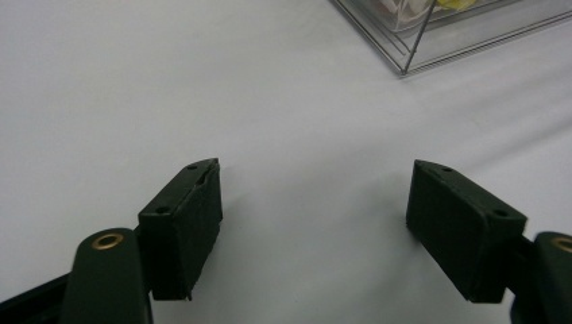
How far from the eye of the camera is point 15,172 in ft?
0.388

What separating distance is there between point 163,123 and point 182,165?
0.025 meters

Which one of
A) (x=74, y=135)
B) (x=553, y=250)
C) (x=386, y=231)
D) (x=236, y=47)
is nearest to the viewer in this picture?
(x=553, y=250)

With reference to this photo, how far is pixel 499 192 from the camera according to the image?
111mm

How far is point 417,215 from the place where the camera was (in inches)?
3.45

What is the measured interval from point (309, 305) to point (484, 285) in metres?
0.050

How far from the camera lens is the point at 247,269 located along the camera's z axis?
0.098 meters

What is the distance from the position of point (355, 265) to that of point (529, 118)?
0.347ft

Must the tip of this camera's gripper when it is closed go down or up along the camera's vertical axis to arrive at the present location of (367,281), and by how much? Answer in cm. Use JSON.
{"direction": "down", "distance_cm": 3.2}

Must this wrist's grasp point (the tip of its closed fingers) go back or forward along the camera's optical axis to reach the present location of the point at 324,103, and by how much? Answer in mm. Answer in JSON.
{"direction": "forward", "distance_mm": 21}

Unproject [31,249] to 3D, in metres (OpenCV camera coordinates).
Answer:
(-0.090, 0.030, 0.102)

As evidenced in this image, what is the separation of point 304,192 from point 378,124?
1.83 inches

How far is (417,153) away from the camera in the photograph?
0.396 feet

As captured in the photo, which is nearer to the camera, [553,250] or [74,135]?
[553,250]

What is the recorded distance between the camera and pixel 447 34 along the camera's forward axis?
0.523 feet

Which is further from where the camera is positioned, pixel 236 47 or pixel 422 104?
pixel 236 47

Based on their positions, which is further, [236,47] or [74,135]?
[236,47]

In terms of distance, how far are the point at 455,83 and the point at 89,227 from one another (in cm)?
16.9

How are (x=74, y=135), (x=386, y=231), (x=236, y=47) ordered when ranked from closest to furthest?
(x=386, y=231) → (x=74, y=135) → (x=236, y=47)

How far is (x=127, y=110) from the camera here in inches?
5.28

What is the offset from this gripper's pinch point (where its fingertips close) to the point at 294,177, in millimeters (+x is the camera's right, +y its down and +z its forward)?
(-6, -1, 2)

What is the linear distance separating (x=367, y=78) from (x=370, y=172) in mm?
52

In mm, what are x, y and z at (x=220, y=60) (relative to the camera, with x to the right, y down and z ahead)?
(-34, -53, 150)

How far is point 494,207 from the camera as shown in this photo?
0.064 metres

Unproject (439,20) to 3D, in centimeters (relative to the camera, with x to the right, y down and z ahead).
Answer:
(8.7, -8.0, 16.5)

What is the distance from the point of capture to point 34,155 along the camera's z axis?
122 mm

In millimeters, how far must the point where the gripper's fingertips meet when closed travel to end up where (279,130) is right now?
28
